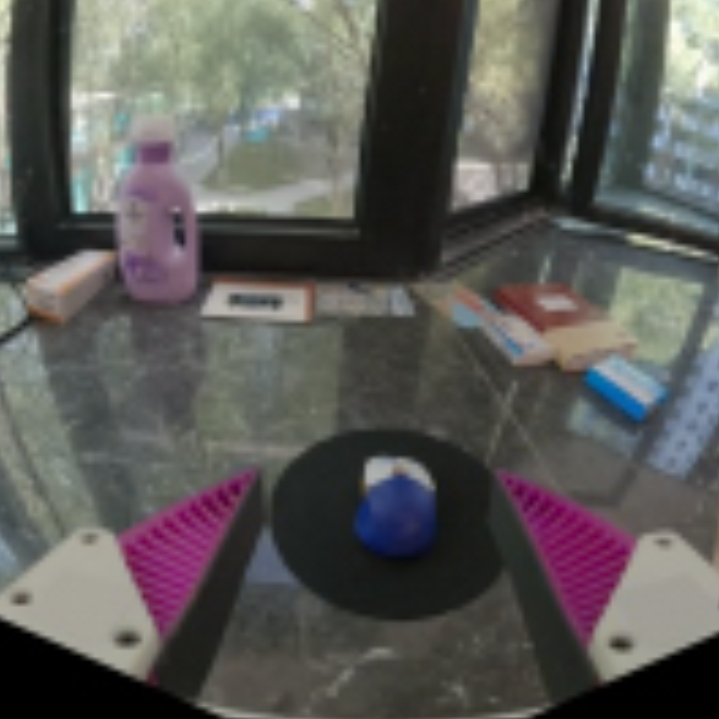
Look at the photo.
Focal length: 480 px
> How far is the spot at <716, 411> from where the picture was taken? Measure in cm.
54.9cm
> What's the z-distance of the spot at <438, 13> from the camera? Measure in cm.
54.9cm
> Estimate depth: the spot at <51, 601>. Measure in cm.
7.3cm
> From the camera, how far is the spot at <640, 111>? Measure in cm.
106.2cm
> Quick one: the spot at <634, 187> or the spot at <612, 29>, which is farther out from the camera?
The spot at <634, 187>
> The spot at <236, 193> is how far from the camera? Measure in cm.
75.7cm
